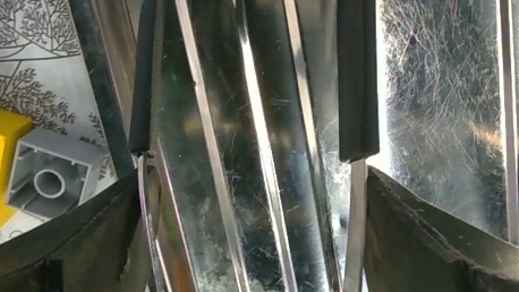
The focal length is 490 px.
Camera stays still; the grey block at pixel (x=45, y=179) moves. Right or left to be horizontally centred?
right
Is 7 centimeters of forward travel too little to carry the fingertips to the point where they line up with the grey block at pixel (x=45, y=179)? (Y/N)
N
